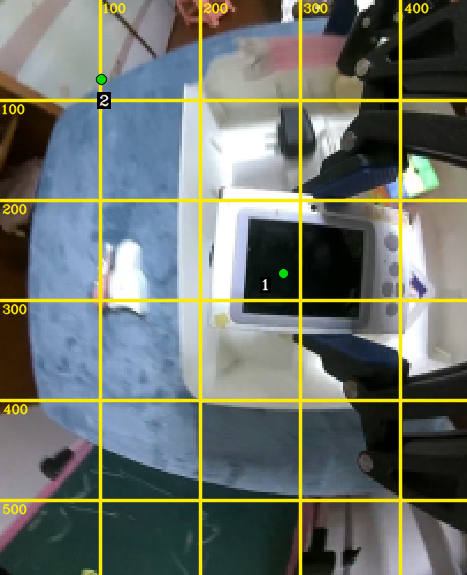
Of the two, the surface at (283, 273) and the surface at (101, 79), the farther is the surface at (101, 79).
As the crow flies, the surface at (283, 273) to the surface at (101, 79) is 47.2 in.
